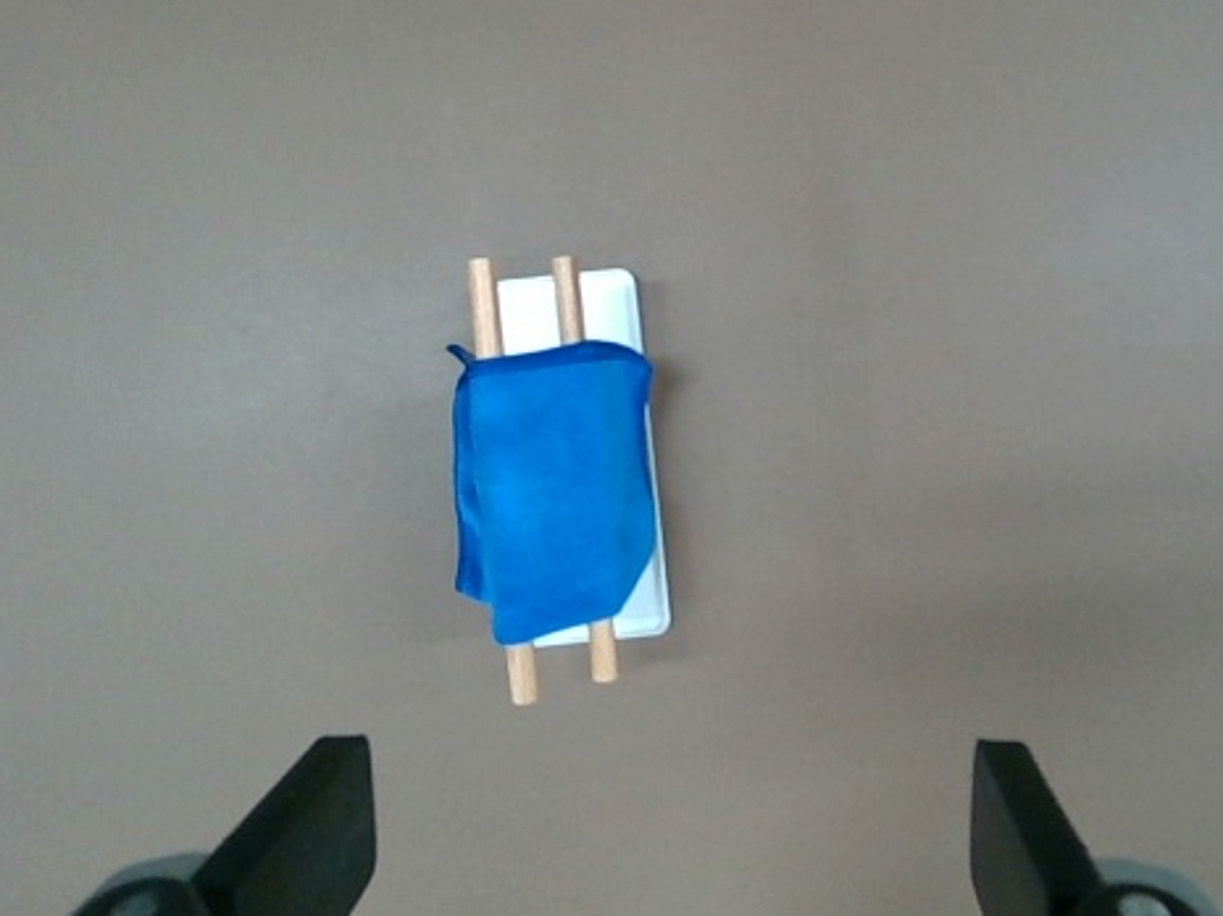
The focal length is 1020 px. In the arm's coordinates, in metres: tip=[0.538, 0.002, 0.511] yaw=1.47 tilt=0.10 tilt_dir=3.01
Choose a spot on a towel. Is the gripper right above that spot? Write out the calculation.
Towel: at (551, 490)
Spot straight below the gripper: (722, 523)
Error right in the picture ≈ -0.088 m
Error up in the picture ≈ 0.030 m
Picture right, in the arm's axes = (cos(yaw), sin(yaw)) = (cos(1.47), sin(1.47)) = (0.101, 0.995)
Picture up, in the arm's axes = (-sin(yaw), cos(yaw)) = (-0.995, 0.101)
Move = error right × picture right + error up × picture up = -0.088 × (0.101, 0.995) + 0.030 × (-0.995, 0.101) = (-0.039, -0.085) m
Target = tip + move = (0.538, 0.002) + (-0.039, -0.085) = (0.499, -0.083) m
Length of the move = √((-0.039)² + (-0.085)²) = 0.094 m
Lined up (within 0.02 m)? 0.094 ≥ 0.02, so no
